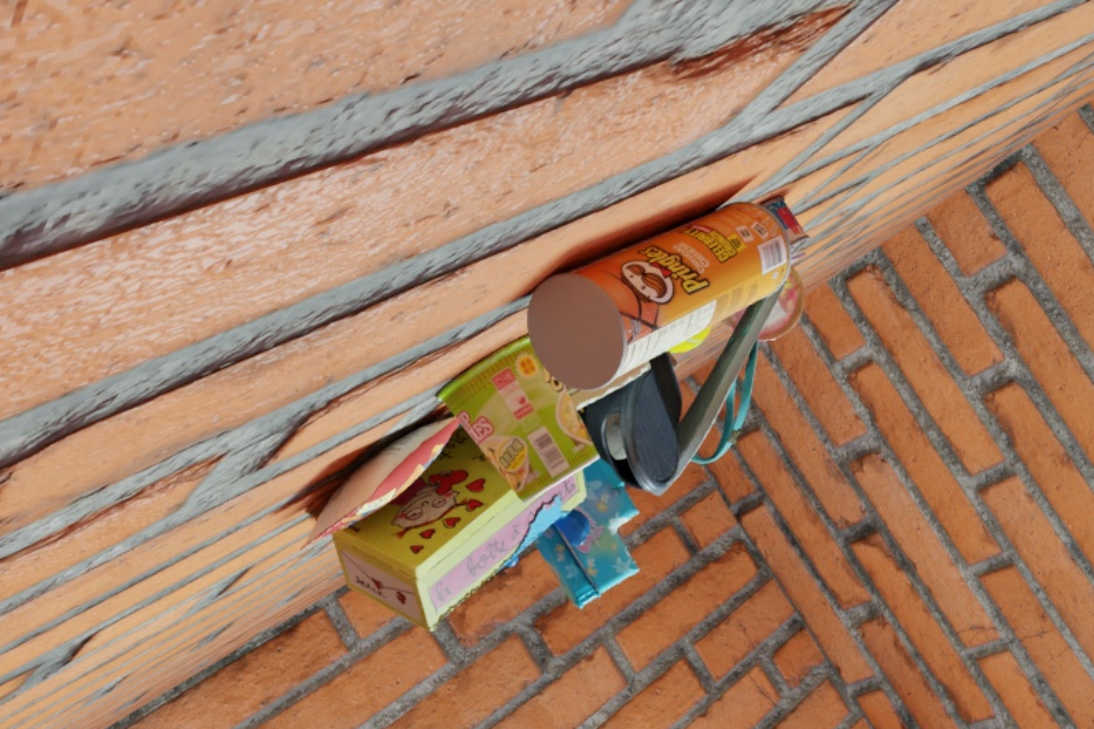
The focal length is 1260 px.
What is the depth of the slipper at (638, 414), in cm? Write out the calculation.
Edges: (661, 355), (660, 493)
Physical size across the line of sight ≈ 13.9 cm
Apparent size = √((661 − 660)² + (493 − 355)²) = 138 px
Depth = focal length × physical size / apparent size = 1260 × 13.9 / 138 = 126.9 cm
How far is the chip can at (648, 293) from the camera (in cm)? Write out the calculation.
Edges: (533, 352), (801, 228)
Physical size across the line of sight ≈ 20.0 cm
Apparent size = √((801 − 533)² + (352 − 228)²) = 295 px
Depth = focal length × physical size / apparent size = 1260 × 20.0 / 295 = 85.4 cm
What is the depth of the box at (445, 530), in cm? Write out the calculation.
Edges: (401, 615), (580, 465)
Physical size across the line of sight ≈ 21.5 cm
Apparent size = √((580 − 401)² + (615 − 465)²) = 234 px
Depth = focal length × physical size / apparent size = 1260 × 21.5 / 234 = 115.8 cm
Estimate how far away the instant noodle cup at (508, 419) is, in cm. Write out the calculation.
Edges: (480, 362), (566, 475)
Physical size across the line of sight ≈ 11.1 cm
Apparent size = √((566 − 480)² + (475 − 362)²) = 142 px
Depth = focal length × physical size / apparent size = 1260 × 11.1 / 142 = 98.5 cm
